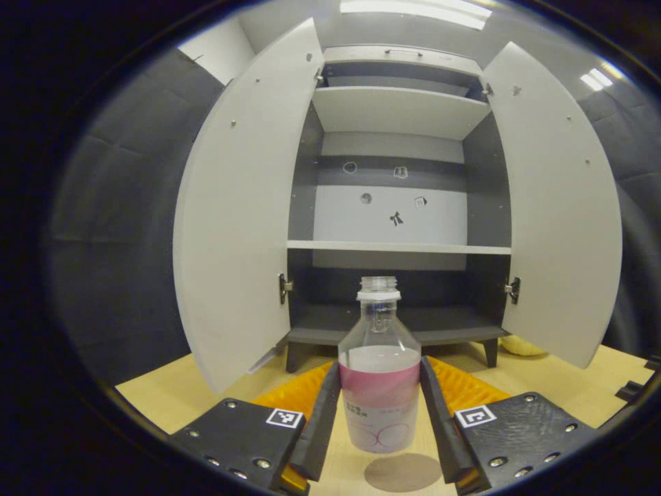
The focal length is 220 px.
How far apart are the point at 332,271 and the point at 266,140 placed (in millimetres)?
474

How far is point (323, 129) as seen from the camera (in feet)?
2.268

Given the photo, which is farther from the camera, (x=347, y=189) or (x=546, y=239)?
(x=347, y=189)

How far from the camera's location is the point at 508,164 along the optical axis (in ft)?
1.162

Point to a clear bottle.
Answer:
[379, 375]

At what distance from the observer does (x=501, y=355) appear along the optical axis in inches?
15.90

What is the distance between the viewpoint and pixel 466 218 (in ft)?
2.143

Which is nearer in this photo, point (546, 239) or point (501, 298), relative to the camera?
point (546, 239)

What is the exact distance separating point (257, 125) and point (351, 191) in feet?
1.602

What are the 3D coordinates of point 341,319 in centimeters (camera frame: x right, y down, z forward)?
(2.4, 20.7, 53.8)

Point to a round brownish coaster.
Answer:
[403, 472]

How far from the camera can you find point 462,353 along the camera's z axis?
1.551ft

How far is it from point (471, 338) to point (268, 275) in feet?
1.427

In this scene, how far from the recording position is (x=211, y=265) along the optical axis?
224 mm

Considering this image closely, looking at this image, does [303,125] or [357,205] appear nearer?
[303,125]

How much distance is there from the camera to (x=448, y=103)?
42.6cm

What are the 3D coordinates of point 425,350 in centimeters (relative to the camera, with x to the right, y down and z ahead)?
(25.7, 33.9, 52.3)

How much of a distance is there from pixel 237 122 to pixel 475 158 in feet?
2.241

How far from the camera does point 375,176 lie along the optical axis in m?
0.703
